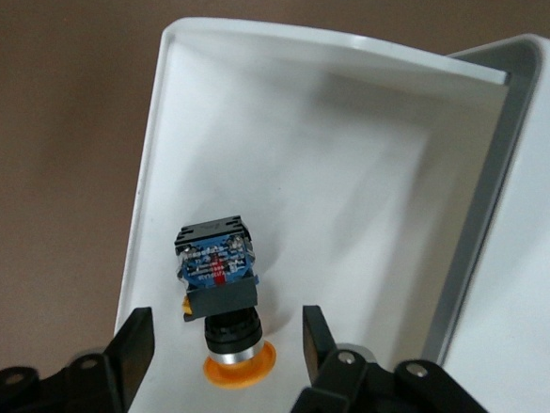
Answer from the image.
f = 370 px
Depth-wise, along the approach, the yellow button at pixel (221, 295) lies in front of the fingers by 0.5 in.
